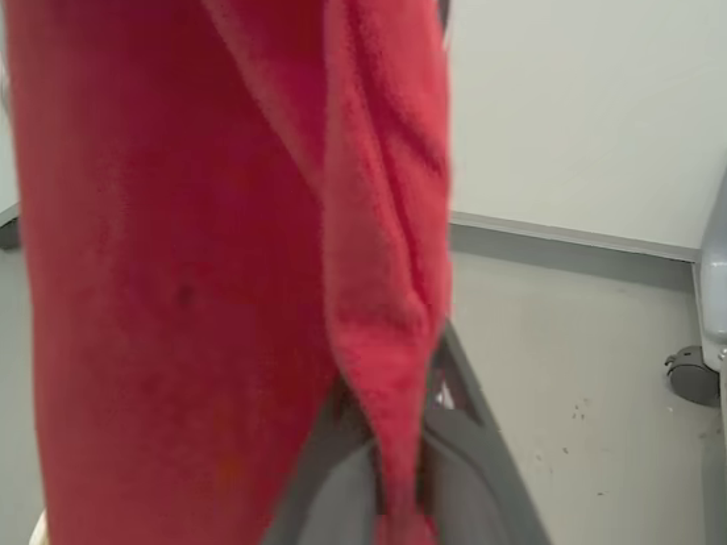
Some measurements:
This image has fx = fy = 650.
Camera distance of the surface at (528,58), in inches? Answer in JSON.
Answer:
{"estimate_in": 29.2}
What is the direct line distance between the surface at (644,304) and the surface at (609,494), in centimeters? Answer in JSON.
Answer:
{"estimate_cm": 30.6}
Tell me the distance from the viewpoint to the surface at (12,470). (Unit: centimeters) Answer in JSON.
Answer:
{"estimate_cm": 66.9}
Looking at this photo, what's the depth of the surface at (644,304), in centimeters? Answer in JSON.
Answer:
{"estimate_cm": 83.0}
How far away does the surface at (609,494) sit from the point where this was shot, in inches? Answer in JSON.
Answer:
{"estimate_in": 24.1}
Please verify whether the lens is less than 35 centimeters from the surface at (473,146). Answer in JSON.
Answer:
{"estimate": false}
